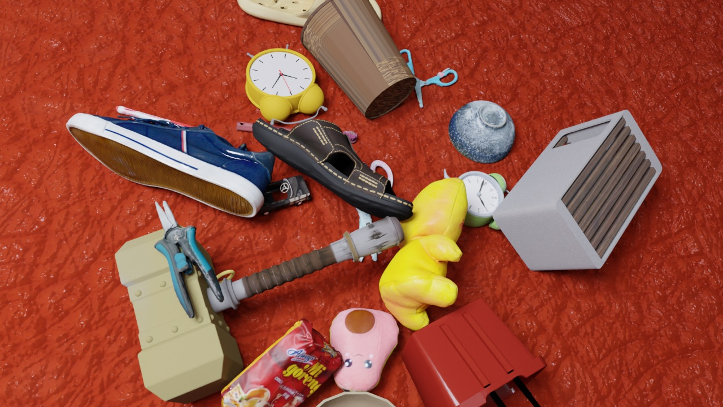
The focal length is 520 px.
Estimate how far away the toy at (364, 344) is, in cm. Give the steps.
Edge pixels: (364, 308), (364, 391)
Actual size parallel to the image plane ≈ 10.6 cm
Apparent size = 391 - 308 = 83 px
Distance from the camera = focal length · actual size / apparent size = 520 · 10.6 / 83 = 66.4 cm
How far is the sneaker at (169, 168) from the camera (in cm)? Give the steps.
Edge pixels: (68, 119), (267, 185)
Actual size parallel to the image plane ≈ 29.1 cm
Apparent size = √((267 - 68)² + (185 - 119)²) = 210 px
Distance from the camera = focal length · actual size / apparent size = 520 · 29.1 / 210 = 72.1 cm
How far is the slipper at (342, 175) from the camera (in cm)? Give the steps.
Edge pixels: (260, 119), (411, 216)
Actual size parallel to the image plane ≈ 24.6 cm
Apparent size = √((411 - 260)² + (216 - 119)²) = 179 px
Distance from the camera = focal length · actual size / apparent size = 520 · 24.6 / 179 = 71.5 cm
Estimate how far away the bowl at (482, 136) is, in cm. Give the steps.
Edge pixels: (448, 131), (515, 131)
Actual size parallel to the image plane ≈ 11.1 cm
Apparent size = 515 - 448 = 67 px
Distance from the camera = focal length · actual size / apparent size = 520 · 11.1 / 67 = 86.1 cm
